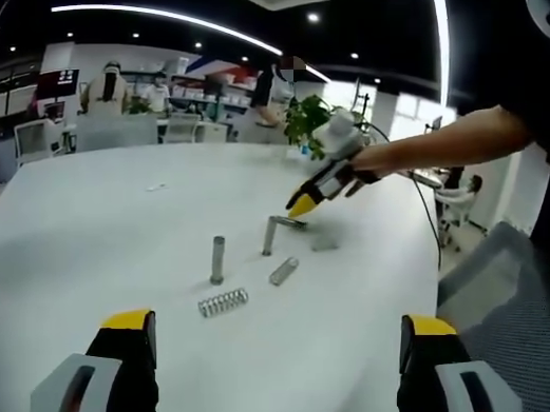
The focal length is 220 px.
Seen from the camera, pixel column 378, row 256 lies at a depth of 35.5 centimetres.
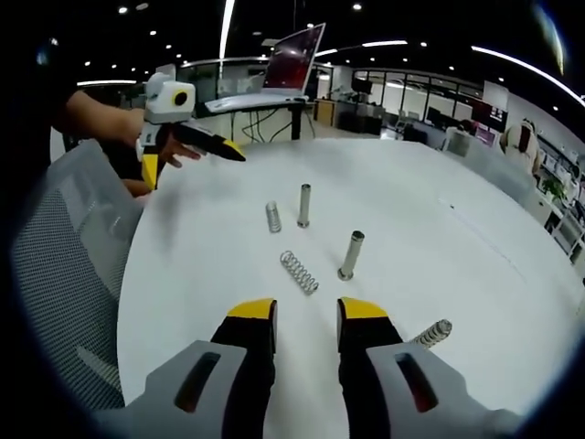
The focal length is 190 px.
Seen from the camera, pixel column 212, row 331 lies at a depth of 13.4 centimetres.
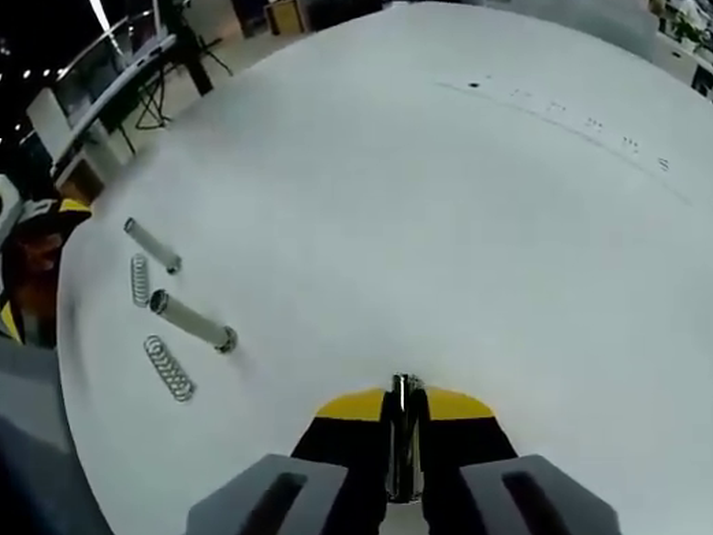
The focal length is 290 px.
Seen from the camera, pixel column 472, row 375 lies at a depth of 11.8 centimetres.
